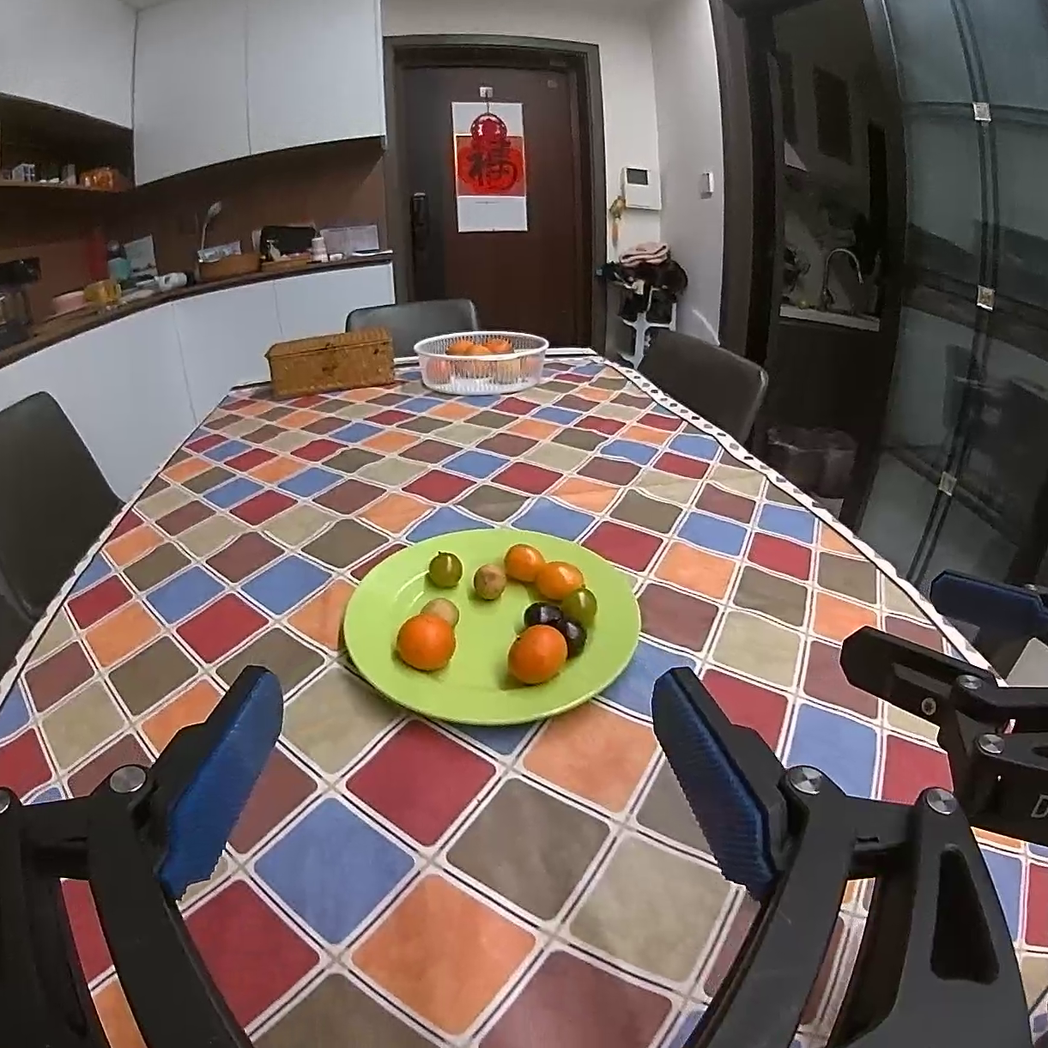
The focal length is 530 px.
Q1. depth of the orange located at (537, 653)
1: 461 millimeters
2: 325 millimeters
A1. 2

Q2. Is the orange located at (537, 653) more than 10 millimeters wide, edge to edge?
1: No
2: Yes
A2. 2

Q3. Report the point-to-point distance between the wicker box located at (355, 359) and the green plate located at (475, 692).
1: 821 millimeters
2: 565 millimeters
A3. 1

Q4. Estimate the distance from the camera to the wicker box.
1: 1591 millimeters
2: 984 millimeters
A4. 2

